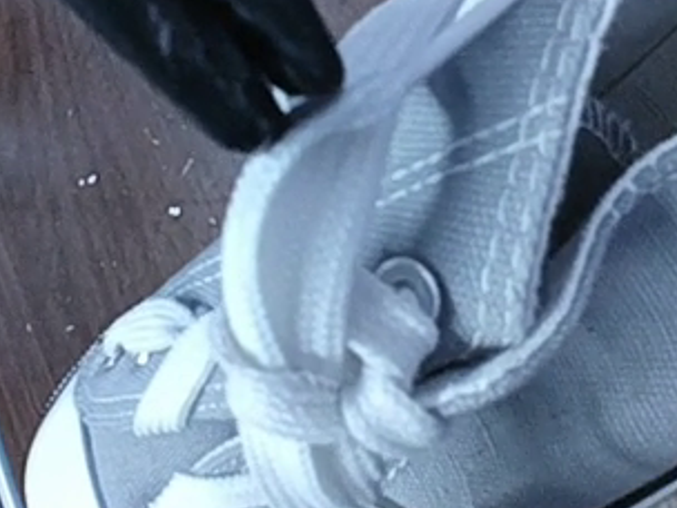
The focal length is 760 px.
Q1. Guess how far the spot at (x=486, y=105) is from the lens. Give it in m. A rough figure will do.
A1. 0.08 m

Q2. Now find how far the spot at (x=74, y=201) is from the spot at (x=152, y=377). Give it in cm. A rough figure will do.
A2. 15 cm

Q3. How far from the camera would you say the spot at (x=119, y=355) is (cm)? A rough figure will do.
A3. 14 cm

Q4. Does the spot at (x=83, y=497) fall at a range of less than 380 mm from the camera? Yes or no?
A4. Yes

